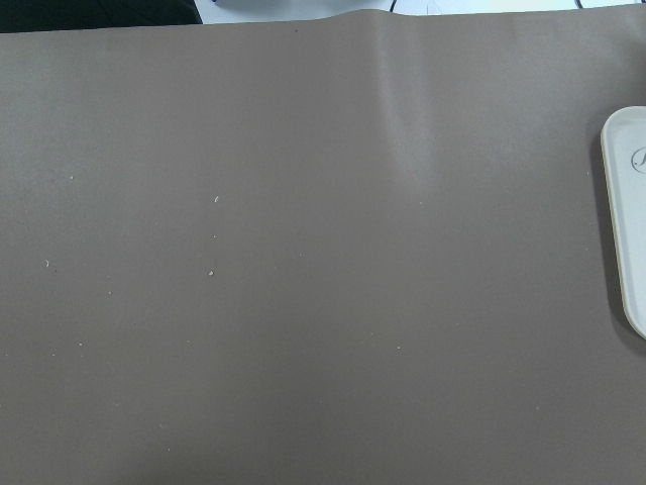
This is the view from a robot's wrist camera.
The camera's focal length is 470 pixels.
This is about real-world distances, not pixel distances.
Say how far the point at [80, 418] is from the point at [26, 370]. About 6.7 cm.
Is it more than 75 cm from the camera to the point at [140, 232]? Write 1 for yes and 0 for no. 0
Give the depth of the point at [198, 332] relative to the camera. About 40.7 cm.
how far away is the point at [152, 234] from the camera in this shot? About 43.5 cm.
